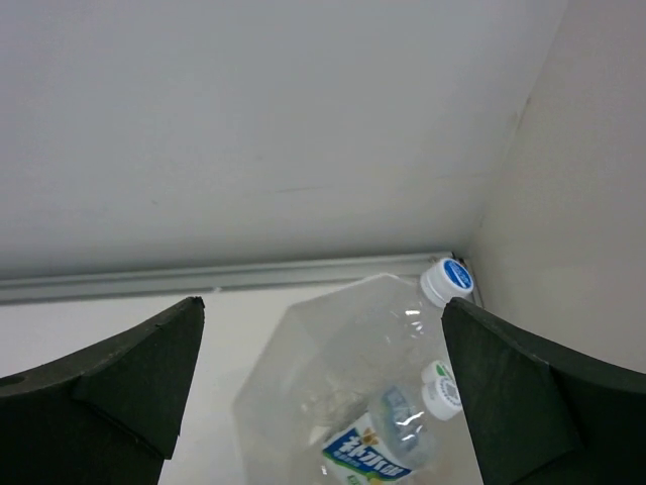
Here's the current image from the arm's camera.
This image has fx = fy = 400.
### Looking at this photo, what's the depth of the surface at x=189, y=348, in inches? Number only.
5.2

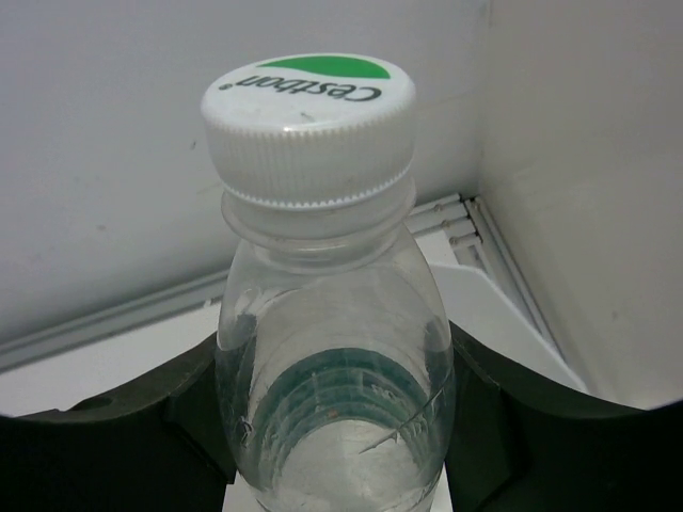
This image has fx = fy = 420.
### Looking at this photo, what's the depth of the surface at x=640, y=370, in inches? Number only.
14.3

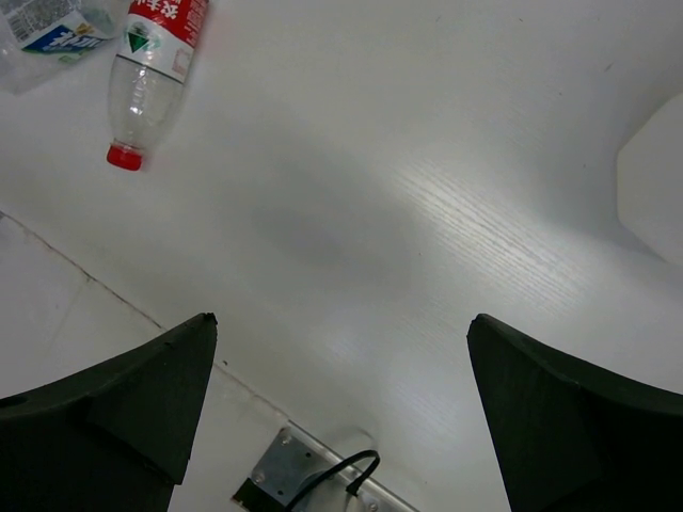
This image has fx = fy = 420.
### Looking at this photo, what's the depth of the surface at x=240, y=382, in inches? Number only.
18.8

